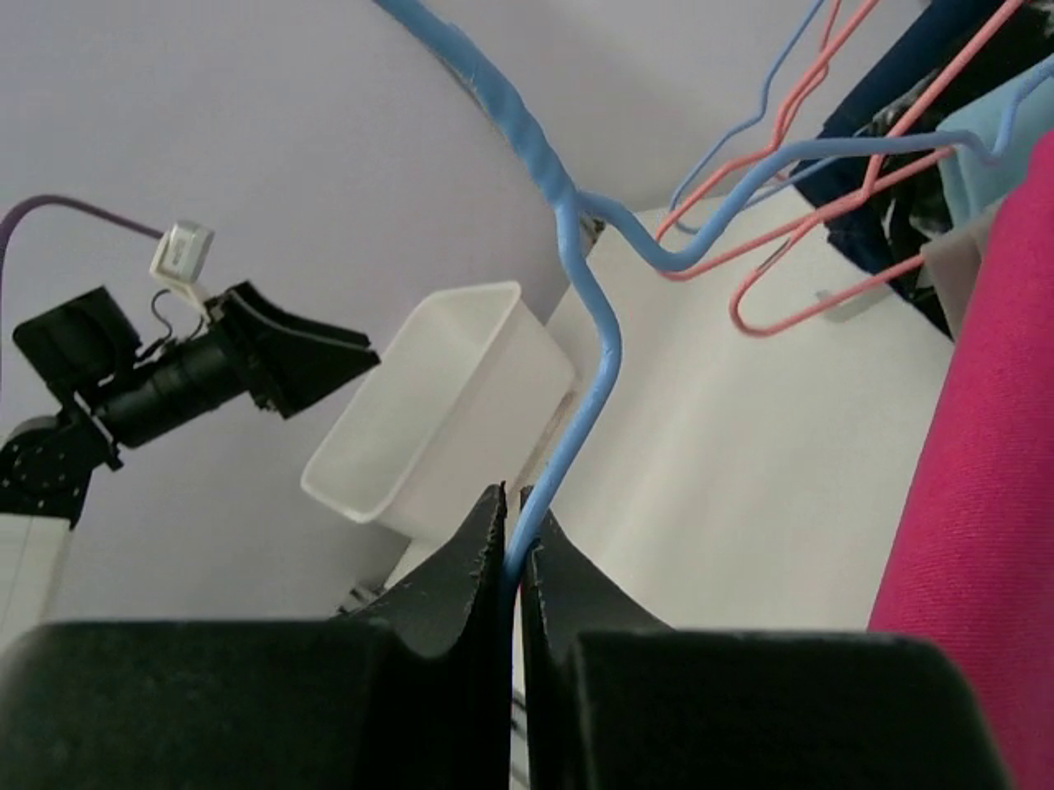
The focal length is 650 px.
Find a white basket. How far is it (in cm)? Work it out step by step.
Position in the image: (448, 420)
Opposite edges: (377, 521), (524, 306)
Apparent size = √((524 − 377)² + (521 − 306)²) = 260 px
Actual size ≈ 30.4 cm
Distance from the camera = focal length × actual size ÷ apparent size = 650 × 30.4 ÷ 260 = 76.0 cm
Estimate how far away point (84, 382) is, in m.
0.46
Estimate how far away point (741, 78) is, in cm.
76.2
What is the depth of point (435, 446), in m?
0.73
